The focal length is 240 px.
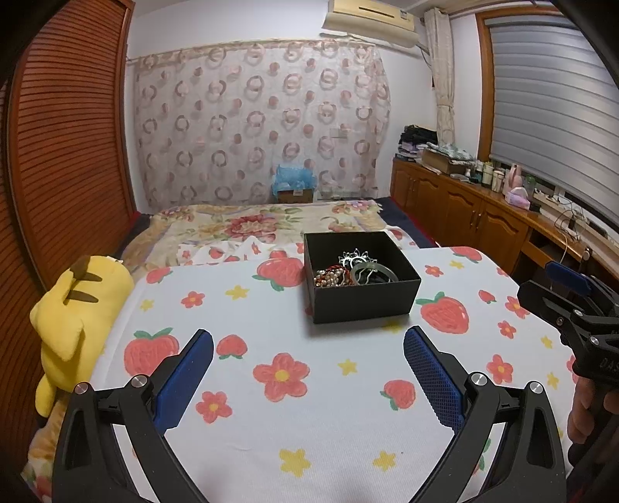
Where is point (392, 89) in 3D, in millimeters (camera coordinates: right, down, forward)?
(780, -1618, 1688)

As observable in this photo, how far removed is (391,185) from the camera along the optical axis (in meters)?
2.222

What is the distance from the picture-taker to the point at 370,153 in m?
1.984

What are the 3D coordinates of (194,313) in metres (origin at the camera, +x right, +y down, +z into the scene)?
(-0.150, 0.066, 0.280)

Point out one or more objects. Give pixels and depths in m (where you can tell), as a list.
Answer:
- silver tiara [354, 255]: 0.357 m
- green bangle [373, 267]
- black open box [364, 300]: 0.260 m
- yellow plush toy [77, 310]
- floral blanket [252, 223]: 1.195 m

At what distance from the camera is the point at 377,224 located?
122.2 centimetres

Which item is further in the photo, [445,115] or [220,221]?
[445,115]

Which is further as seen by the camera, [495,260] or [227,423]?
[495,260]

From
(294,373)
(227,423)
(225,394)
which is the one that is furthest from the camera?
(294,373)

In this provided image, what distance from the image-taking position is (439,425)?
0.520ft

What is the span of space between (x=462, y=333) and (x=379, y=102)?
2.191m

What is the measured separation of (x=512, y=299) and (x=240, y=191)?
2.069 meters

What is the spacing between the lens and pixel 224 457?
13.9 cm

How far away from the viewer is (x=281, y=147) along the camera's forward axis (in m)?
1.881

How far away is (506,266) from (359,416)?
54.40 inches

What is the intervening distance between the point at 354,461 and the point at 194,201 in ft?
7.280

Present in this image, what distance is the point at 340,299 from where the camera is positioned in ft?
0.835

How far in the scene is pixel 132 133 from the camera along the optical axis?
1.433m
